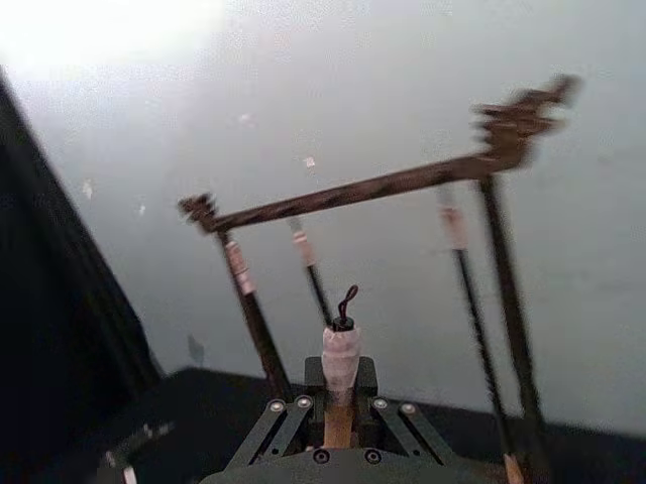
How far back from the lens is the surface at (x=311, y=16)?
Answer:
429 mm
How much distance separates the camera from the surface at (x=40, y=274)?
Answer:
892 mm
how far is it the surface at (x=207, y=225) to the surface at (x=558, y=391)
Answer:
420 mm
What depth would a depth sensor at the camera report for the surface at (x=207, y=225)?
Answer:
384 mm
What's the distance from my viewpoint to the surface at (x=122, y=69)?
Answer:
643 mm
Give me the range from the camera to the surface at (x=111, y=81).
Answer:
672 mm
